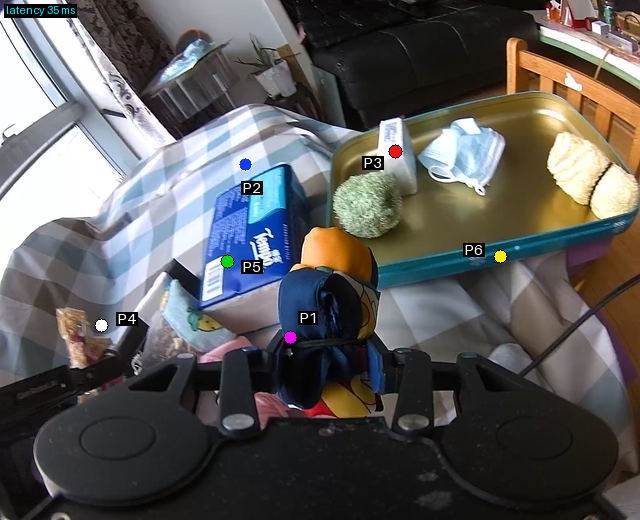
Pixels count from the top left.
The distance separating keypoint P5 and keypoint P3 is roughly 0.18 m.
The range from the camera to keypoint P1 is 0.11 m.
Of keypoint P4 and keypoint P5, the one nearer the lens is keypoint P5.
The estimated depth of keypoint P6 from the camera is 0.19 m.
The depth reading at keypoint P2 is 0.47 m.
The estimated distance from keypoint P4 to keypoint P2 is 0.37 m.
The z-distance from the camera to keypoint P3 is 0.26 m.
